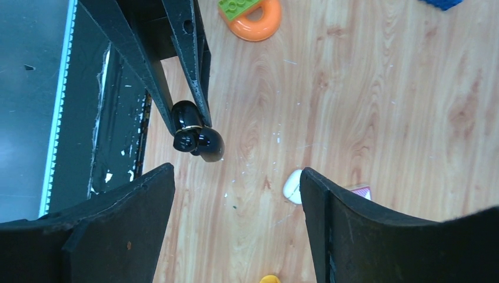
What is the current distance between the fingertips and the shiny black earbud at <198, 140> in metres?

0.052 metres

